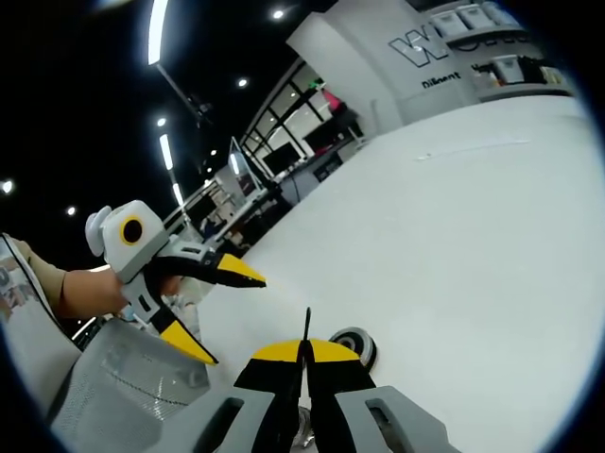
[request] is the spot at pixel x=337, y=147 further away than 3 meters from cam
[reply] no
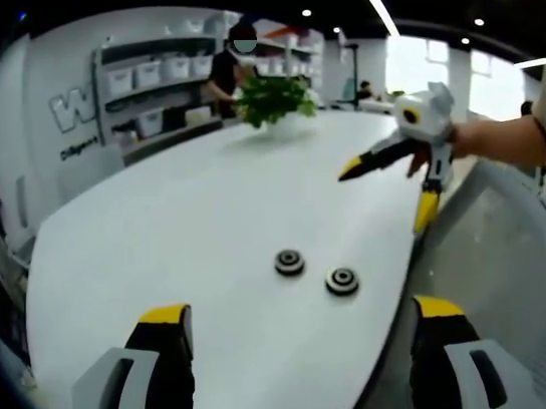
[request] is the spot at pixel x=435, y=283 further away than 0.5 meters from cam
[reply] no
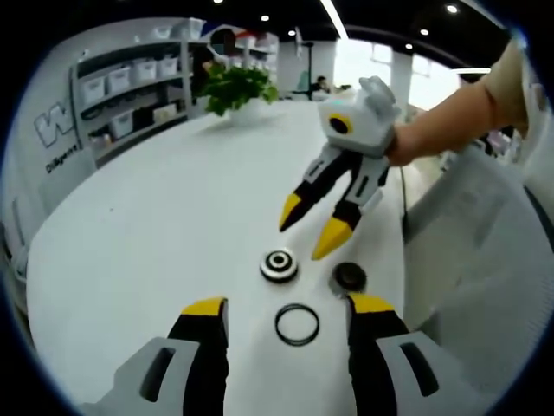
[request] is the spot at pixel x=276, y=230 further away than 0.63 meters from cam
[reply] no
